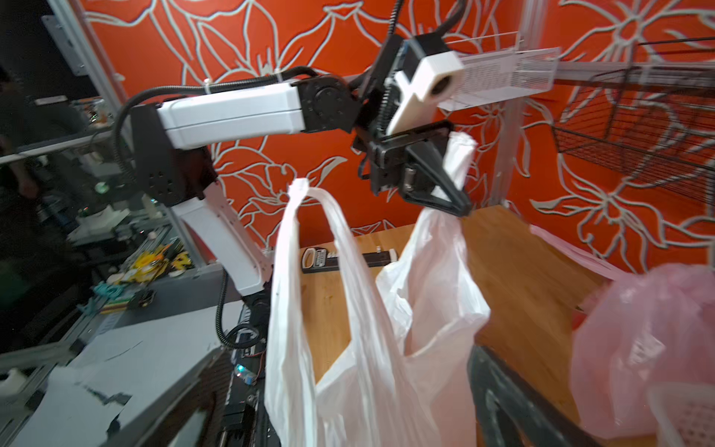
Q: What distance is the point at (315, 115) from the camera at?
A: about 318mm
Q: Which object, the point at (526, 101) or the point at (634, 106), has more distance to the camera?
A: the point at (526, 101)
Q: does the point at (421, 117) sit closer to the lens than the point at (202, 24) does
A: yes
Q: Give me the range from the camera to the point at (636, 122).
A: about 480mm
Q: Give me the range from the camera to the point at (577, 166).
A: about 622mm
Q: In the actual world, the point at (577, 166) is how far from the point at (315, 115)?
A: about 681mm
